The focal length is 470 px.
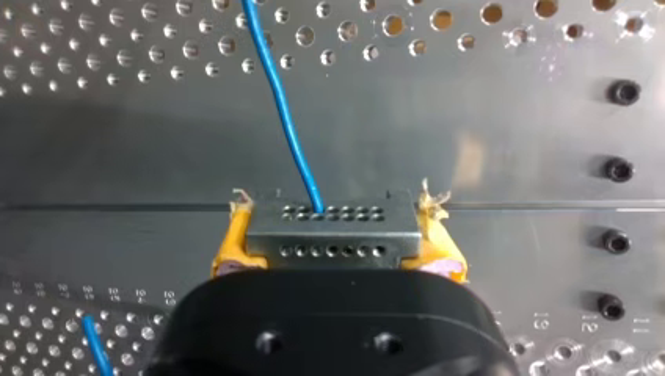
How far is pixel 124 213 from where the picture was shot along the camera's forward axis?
282mm

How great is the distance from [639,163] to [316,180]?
15.2cm

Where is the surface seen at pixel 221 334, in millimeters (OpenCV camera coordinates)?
(-18, 21, 76)

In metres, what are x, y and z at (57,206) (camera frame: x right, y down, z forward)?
(-0.174, 0.003, 0.298)

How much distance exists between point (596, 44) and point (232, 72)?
0.553 feet

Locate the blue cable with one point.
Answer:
(284,102)

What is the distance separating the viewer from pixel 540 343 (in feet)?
0.796

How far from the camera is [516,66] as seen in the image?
0.214m

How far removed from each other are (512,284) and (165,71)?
212 mm

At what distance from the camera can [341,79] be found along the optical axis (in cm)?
24.0

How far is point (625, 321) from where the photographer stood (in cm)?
22.7

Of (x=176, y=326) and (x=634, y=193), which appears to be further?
(x=634, y=193)

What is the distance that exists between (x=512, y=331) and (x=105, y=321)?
24.5 centimetres

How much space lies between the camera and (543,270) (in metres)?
0.233

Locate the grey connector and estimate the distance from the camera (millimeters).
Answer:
[330,235], 114 millimeters

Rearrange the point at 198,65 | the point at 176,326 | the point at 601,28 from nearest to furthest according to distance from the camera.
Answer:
the point at 176,326, the point at 601,28, the point at 198,65

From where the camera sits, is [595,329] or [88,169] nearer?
[595,329]

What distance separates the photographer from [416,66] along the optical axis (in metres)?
0.227

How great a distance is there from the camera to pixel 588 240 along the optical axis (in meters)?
0.223
